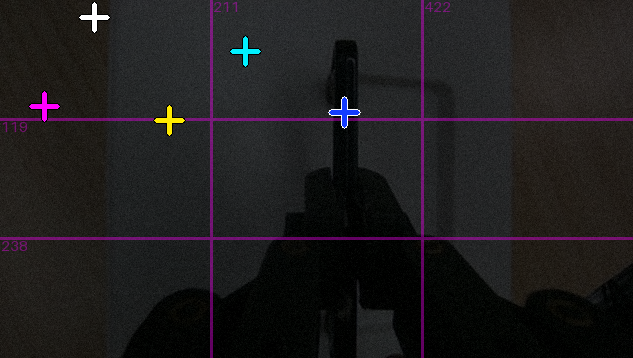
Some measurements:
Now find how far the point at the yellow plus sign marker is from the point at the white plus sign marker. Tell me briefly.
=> Around 5.5 centimetres.
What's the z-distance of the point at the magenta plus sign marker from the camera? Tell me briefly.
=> About 13.6 centimetres from the camera.
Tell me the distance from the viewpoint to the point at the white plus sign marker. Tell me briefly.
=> About 14.1 centimetres.
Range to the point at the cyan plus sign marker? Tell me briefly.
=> Maybe 14.8 centimetres.
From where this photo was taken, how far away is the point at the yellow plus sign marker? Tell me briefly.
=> Its depth is about 14.2 centimetres.
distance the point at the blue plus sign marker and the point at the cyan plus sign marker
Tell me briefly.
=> I get 7.8 centimetres.
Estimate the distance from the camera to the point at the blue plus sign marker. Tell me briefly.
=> About 9.4 centimetres.
